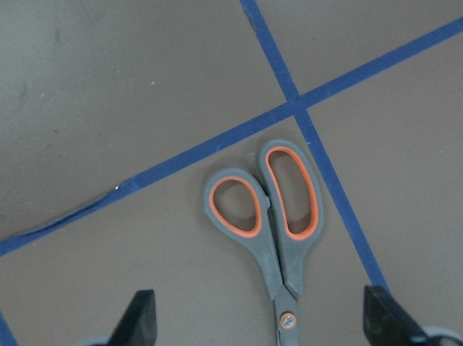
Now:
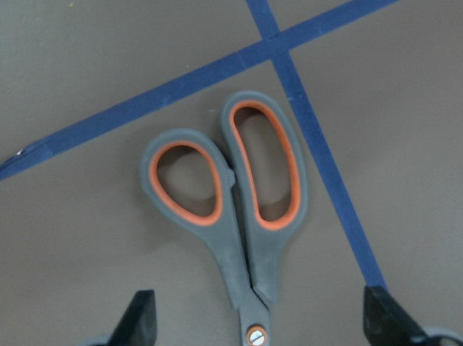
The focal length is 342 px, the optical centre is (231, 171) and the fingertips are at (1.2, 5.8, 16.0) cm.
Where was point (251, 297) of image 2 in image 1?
[283, 290]
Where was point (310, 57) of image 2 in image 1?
[322, 113]
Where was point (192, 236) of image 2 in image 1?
[239, 246]
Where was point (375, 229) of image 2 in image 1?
[375, 239]
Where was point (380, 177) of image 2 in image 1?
[378, 199]
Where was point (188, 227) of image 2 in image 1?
[237, 239]
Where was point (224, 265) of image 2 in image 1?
[263, 267]
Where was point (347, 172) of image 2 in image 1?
[352, 196]
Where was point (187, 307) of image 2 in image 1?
[235, 299]
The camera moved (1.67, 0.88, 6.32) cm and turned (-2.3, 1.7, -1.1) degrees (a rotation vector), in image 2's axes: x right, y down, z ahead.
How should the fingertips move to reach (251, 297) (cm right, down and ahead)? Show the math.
Match in image 1: (283, 290)
Lens distortion: small
Without the rotation = (283, 290) rotated by (2.3, -1.7, 1.1) degrees = (270, 275)
Parallax in y = 275 - 297 = -22 px
Pixels from centre = 275 - 171 = 104 px
Depth = (focal length * move down - pixels from centre * move ahead) / parallax = (342 * 0.88 - 104 * 6.32) / (-22) = (300.96 - 657.28) / (-22) = -356.32 / (-22) = 16.2 cm
Right of the camera = (x - centre x) * depth / focal length = (251 - 231) * 16.2 / 342 = 0.9 cm
Down from the camera = (y - centre y) * depth / focal length = (297 - 171) * 16.2 / 342 = 6.0 cm
Offset = (right, down, depth) - fingertips = (0.9, 6.0, 16.2) - (1.2, 5.8, 16.0) = (-0.3, 0.2, 0.2) cm
Between the fingers? yes
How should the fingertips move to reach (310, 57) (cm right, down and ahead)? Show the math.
Match in image 1: (322, 113)
Lens distortion: small
Without the rotation = (322, 113) rotated by (2.3, -1.7, 1.1) degrees = (313, 101)
Parallax in y = 101 - 57 = 44 px
Pixels from centre = 101 - 171 = -70 px
Depth = (focal length * move down - pixels from centre * move ahead) / parallax = (342 * 0.88 - (-70) * 6.32) / 44 = (300.96 - (-442.4)) / 44 = 743.36 / 44 = 16.9 cm
Right of the camera = (x - centre x) * depth / focal length = (310 - 231) * 16.9 / 342 = 3.9 cm
Down from the camera = (y - centre y) * depth / focal length = (57 - 171) * 16.9 / 342 = -5.6 cm
Offset = (right, down, depth) - fingertips = (3.9, -5.6, 16.9) - (1.2, 5.8, 16.0) = (2.7, -11.4, 0.9) cm
Between the fingers? no
